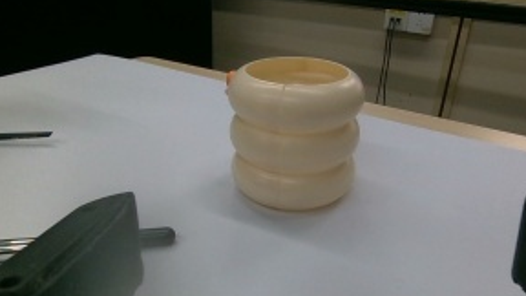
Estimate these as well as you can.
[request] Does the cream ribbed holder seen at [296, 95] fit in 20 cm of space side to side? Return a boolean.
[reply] true
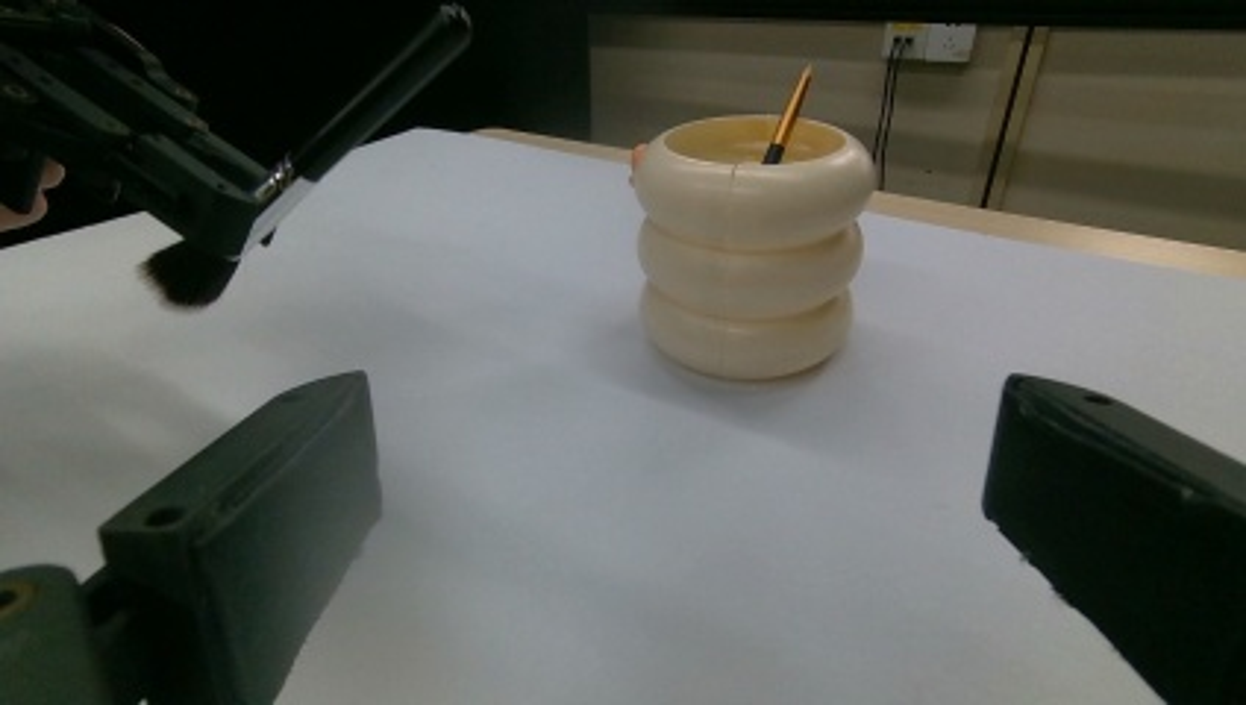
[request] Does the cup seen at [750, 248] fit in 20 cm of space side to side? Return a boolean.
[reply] true
